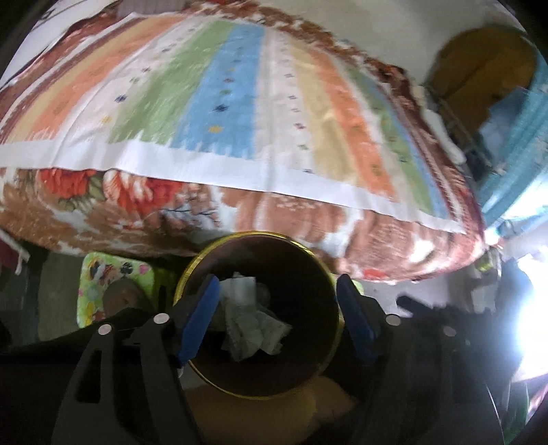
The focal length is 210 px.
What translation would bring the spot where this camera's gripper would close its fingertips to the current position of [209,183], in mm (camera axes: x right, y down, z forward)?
(-84, -88, 116)

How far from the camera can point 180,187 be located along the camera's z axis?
235 millimetres

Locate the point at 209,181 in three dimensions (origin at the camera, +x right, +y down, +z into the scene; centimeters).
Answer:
(-8.5, -5.6, 24.7)

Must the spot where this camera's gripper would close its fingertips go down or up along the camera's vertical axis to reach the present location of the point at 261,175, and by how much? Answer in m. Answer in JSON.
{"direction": "up", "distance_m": 0.103}

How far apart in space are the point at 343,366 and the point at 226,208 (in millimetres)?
365

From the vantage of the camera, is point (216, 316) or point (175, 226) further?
point (216, 316)

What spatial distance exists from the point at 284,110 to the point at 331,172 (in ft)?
0.516

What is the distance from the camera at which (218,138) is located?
272 mm

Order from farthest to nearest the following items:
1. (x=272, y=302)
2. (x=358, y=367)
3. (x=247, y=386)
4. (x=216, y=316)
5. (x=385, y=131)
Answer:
(x=385, y=131)
(x=272, y=302)
(x=216, y=316)
(x=358, y=367)
(x=247, y=386)

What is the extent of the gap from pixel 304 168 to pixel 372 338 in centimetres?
27.5

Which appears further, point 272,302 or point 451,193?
point 451,193

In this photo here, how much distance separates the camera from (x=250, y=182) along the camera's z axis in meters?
0.267

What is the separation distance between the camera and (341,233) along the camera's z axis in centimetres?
33.5

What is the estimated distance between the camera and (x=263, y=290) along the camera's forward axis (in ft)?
1.443

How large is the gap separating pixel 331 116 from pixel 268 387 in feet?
1.783

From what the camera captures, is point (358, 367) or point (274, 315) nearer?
point (358, 367)

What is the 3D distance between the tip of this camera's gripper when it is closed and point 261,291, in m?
0.327

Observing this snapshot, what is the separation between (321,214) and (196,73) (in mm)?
376

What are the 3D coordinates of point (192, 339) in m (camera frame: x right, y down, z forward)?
(-0.035, 0.047, 0.073)

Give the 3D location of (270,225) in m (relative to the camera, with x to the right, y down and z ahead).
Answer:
(-0.009, -0.002, 0.294)

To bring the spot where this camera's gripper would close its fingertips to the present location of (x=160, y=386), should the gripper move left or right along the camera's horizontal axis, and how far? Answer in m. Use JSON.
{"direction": "left", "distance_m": 0.034}

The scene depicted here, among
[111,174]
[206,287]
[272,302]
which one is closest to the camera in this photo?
[206,287]

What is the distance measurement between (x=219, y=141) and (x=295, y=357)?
0.370m

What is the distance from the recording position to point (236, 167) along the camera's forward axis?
0.265 metres

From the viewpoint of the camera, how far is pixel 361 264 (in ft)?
1.381

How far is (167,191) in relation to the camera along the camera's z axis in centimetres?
23.1

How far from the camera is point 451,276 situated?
1.456 m
